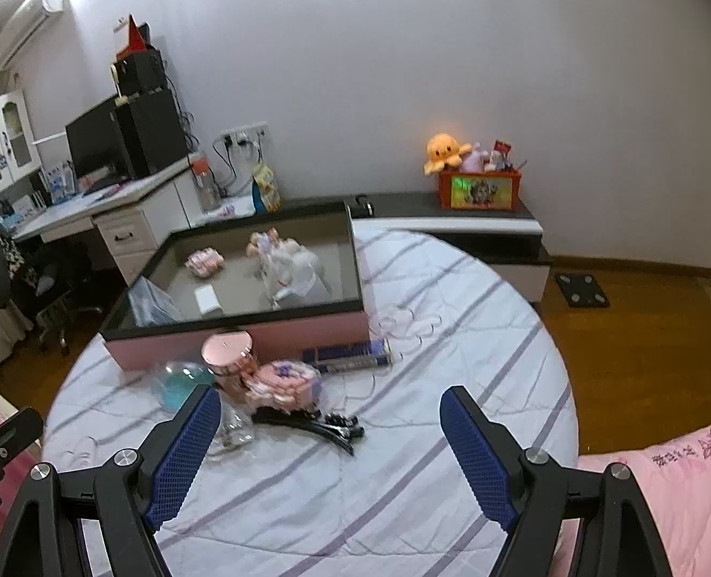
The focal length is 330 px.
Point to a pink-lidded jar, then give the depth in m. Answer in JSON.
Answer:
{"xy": [227, 360], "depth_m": 0.243}

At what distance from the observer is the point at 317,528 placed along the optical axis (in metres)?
0.171

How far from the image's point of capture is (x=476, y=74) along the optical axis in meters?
1.095

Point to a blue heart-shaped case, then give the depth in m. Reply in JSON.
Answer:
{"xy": [182, 385], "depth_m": 0.271}

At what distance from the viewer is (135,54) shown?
88.5 cm

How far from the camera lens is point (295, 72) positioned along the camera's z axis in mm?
1171

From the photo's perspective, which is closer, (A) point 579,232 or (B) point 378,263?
(B) point 378,263

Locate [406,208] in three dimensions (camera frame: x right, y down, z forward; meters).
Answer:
(0.204, -0.320, 1.294)

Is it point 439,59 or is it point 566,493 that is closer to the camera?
point 566,493

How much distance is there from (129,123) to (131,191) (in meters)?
0.328

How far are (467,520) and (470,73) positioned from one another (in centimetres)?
145.0

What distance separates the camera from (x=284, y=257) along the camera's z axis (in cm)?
35.1

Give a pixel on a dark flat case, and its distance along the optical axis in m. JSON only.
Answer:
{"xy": [347, 353], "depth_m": 0.286}

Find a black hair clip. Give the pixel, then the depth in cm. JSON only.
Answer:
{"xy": [318, 424], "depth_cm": 23.3}

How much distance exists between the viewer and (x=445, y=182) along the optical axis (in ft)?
3.931

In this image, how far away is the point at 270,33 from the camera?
1.059 meters

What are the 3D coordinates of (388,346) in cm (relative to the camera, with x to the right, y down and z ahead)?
(2.9, 5.1, 29.1)

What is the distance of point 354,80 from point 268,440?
136.6cm

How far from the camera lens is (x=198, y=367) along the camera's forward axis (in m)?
0.280

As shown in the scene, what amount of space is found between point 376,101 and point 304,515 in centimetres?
140.5

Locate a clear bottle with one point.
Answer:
(229, 431)

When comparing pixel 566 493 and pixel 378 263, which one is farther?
pixel 378 263
